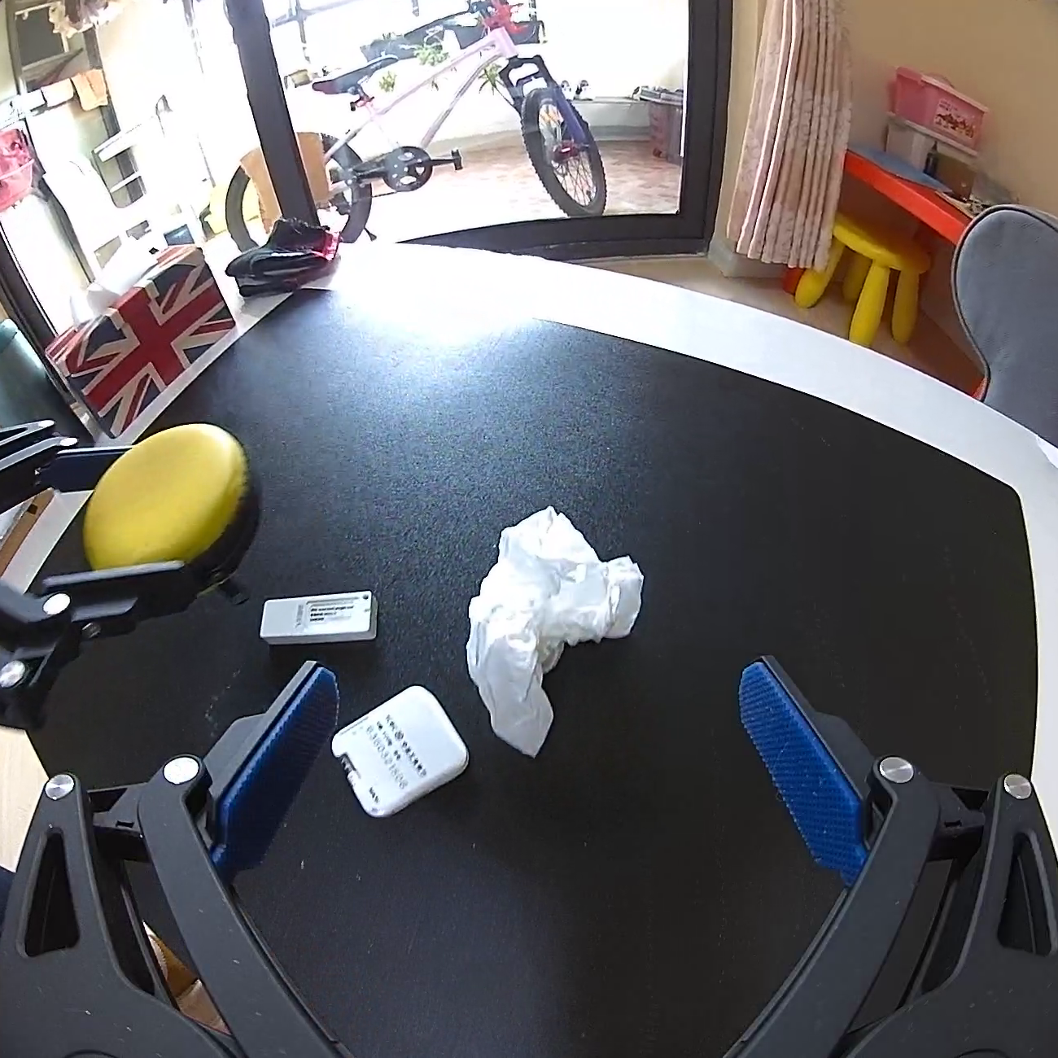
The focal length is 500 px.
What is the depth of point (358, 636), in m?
0.204
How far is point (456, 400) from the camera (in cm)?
29.3
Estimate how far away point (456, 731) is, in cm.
18.4
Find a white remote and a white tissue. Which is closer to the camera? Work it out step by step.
White remote: pixel (307, 618), depth ≈ 20.5 cm
White tissue: pixel (546, 596), depth ≈ 18.1 cm
Compare the depths: 18.1 < 20.5
Closer: white tissue
